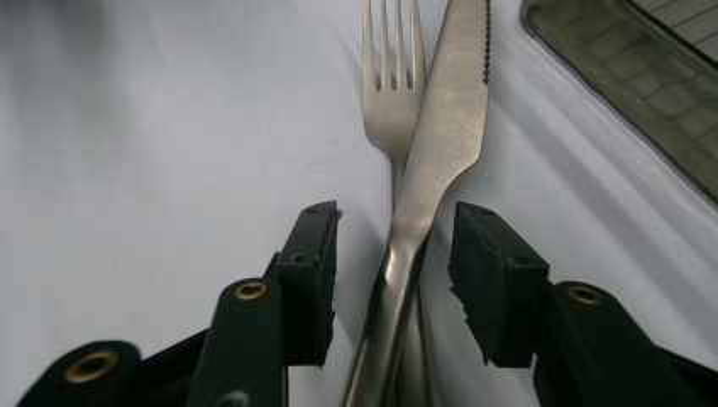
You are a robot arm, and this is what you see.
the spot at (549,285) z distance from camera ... 6.5 cm
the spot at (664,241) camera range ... 10.6 cm
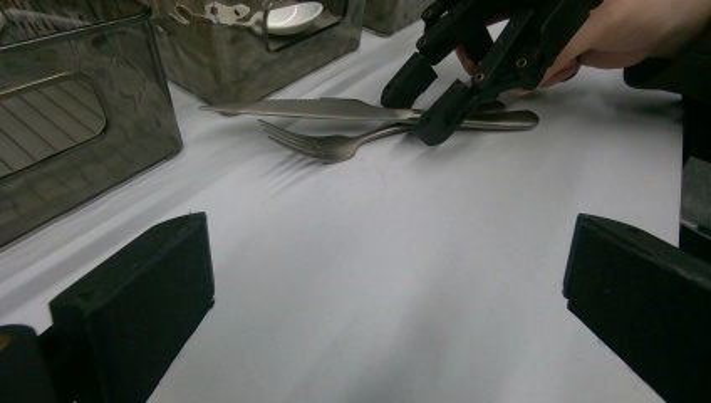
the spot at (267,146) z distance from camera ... 22.1 cm
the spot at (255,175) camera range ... 20.5 cm
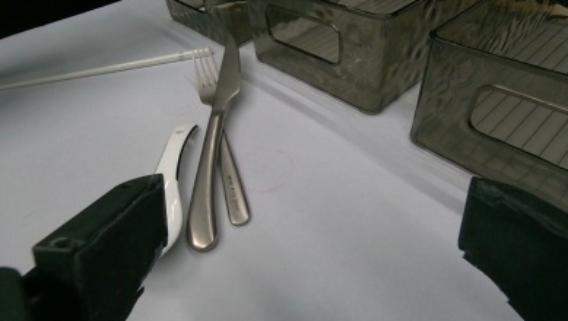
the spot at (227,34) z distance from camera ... 33.5 cm
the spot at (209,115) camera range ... 26.7 cm
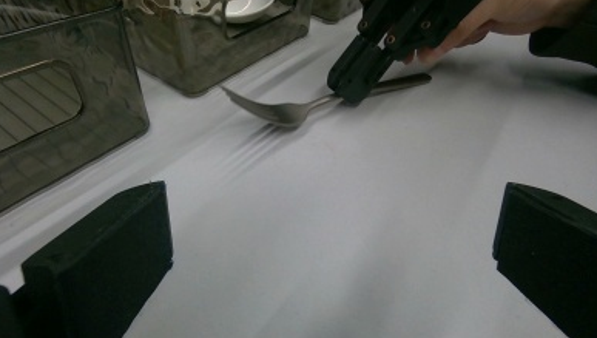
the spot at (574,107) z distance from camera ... 28.4 cm
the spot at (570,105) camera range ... 28.4 cm
